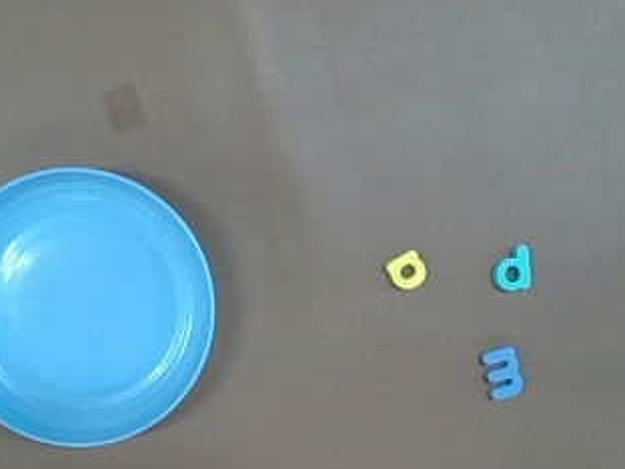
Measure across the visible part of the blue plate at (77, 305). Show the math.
Real size ≈ 19.8 cm
Edges: (75, 169), (75, 445)
Size in pixels = 445 − 169 = 276 px
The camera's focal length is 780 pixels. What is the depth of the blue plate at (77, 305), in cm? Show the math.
Depth = focal length × real size / size in pixels = 780 × 19.8 / 276 = 56.0 cm
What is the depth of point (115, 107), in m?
0.555
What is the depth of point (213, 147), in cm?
55.7
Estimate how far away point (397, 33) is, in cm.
54.6
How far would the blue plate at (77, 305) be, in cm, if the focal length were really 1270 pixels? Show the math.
Depth = focal length × real size / size in pixels = 1270 × 19.8 / 276 = 91.1 cm
